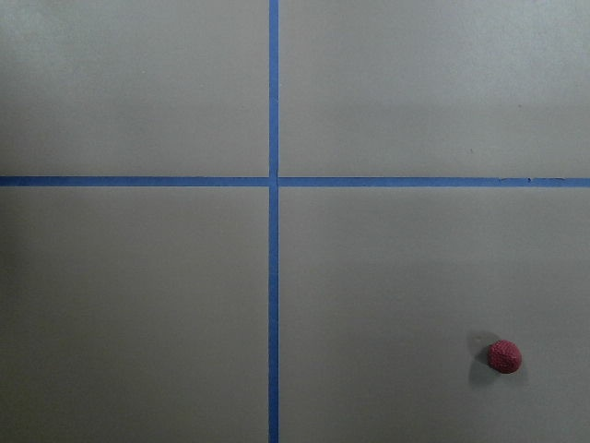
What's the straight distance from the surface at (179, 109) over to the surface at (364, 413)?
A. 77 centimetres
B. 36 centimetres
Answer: B
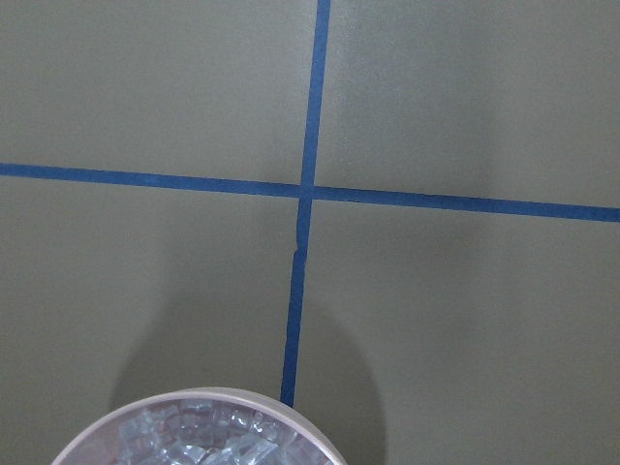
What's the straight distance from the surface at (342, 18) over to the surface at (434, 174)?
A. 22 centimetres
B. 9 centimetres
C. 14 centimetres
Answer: C
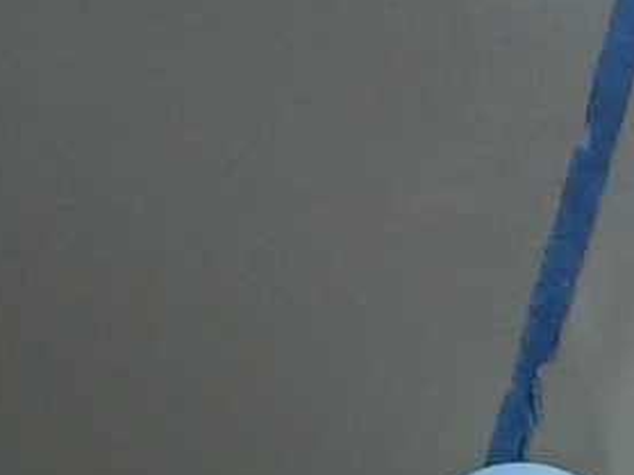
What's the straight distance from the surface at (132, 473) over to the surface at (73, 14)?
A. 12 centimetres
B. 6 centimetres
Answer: A
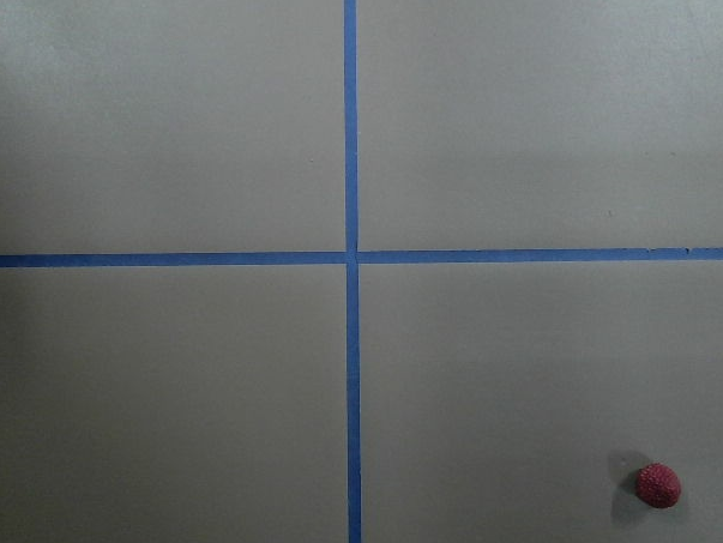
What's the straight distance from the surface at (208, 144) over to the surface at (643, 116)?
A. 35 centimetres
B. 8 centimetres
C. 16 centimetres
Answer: A
